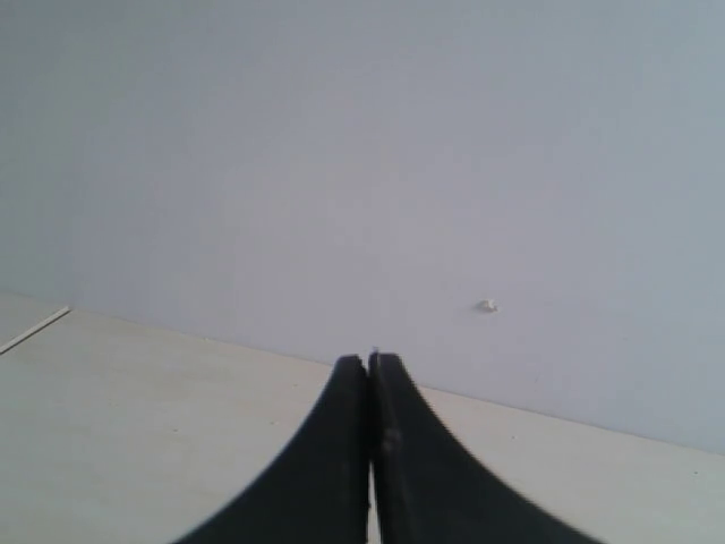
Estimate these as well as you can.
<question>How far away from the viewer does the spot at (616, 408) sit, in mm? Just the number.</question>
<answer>690</answer>
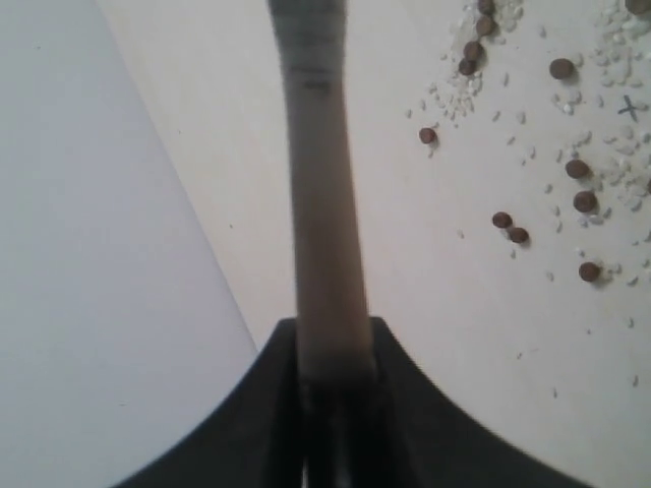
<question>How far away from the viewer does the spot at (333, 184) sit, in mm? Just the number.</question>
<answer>89</answer>
